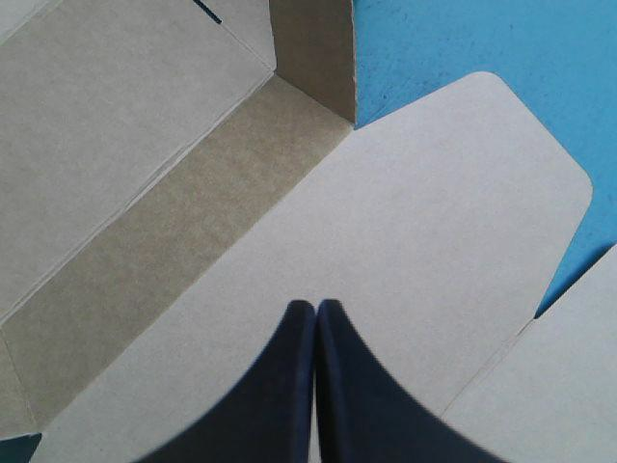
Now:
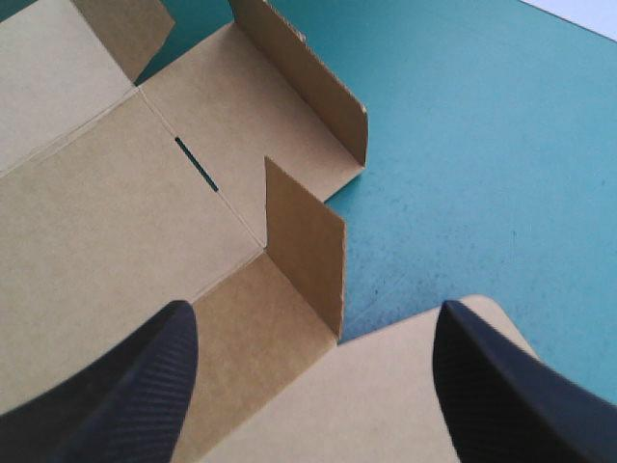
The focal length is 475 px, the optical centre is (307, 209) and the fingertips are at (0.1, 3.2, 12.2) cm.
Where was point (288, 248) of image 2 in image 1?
[297, 56]
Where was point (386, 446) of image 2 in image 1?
[405, 208]
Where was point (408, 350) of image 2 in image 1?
[419, 126]
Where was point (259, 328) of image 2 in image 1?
[280, 132]
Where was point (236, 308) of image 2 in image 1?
[256, 122]
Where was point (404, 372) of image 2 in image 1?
[417, 144]
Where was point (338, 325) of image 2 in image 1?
[354, 110]
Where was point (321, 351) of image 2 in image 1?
[340, 137]
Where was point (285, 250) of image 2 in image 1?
[295, 59]
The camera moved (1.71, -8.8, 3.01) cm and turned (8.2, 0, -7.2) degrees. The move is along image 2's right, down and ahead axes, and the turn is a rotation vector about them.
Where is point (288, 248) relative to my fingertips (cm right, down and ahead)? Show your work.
Match in image 1: (297, 56)
Lens distortion: small
Without the rotation = (297, 56) rotated by (-8.2, 0, 7.2) degrees = (312, 128)
Disparity in y = 128 - 248 = -120 px
Pixels from centre = 128 - 209 = -81 px
Depth = (focal length × move down - pixels from centre × move ahead) / disparity = (475 × (-8.8) - (-81) × 3.01) / (-120) = (-4180 - (-243.81)) / (-120) = -3936.19 / (-120) = 32.8 cm
Right of the camera = (x - centre x) × depth / focal length = (288 - 307) × 32.8 / 475 = -1.3 cm
Down from the camera = (y - centre y) × depth / focal length = (248 - 209) × 32.8 / 475 = 2.7 cm
Offset = (right, down, depth) - fingertips = (-1.3, 2.7, 32.8) - (0.1, 3.2, 12.2) = (-1.4, -0.5, 20.6) cm
Between the fingers? no
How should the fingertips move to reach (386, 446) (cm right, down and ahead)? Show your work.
Match in image 1: (405, 208)
Lens distortion: small
Without the rotation = (405, 208) rotated by (-8.2, 0, 7.2) degrees = (401, 289)
Disparity in y = 289 - 446 = -157 px
Pixels from centre = 289 - 209 = 80 px
Depth = (focal length × move down - pixels from centre × move ahead) / disparity = (475 × (-8.8) - 80 × 3.01) / (-157) = (-4180 - 240.8) / (-157) = -4420.8 / (-157) = 28.2 cm
Right of the camera ≈ 4.6 cm
Down from the camera ≈ 13.9 cm
Offset = (right, down, depth) - fingertips = (4.6, 13.9, 28.2) - (0.1, 3.2, 12.2) = (4.5, 10.7, 16.0) cm
Between the fingers? no
